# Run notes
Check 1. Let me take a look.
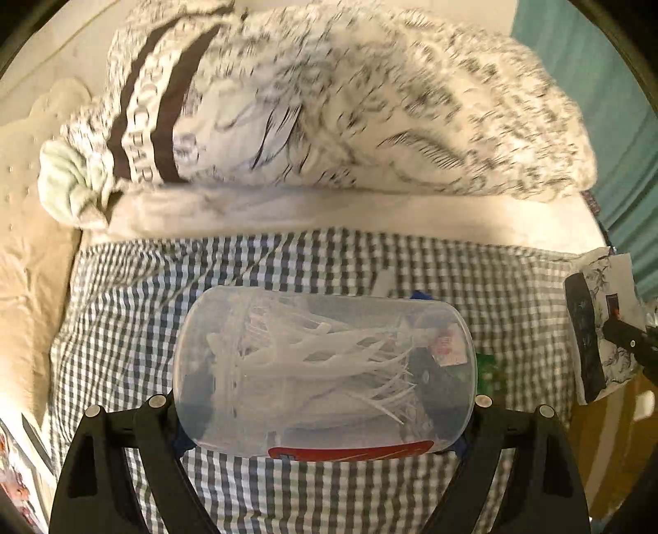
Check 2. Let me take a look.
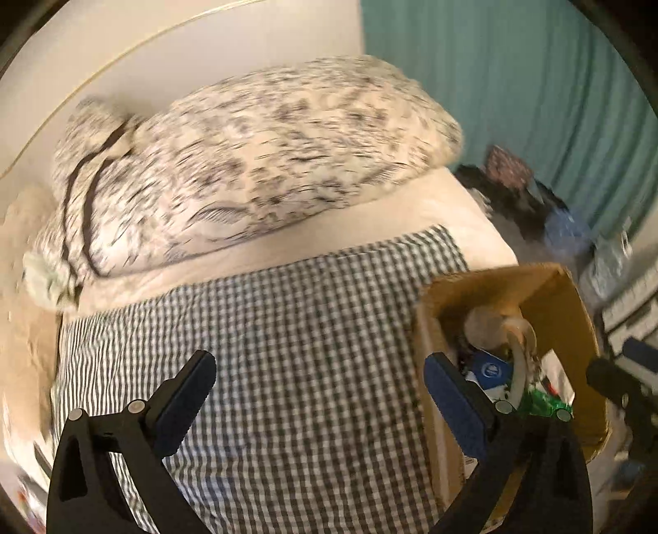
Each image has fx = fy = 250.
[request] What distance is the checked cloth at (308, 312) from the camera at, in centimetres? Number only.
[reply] 41.6
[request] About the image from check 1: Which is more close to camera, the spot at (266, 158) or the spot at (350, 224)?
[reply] spot at (266, 158)
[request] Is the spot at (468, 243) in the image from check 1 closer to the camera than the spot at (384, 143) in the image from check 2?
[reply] yes
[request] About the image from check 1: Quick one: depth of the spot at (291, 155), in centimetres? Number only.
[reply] 27.4
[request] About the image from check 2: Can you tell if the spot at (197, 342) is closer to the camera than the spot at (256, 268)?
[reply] yes
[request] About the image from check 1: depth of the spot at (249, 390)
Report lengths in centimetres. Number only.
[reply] 6.8
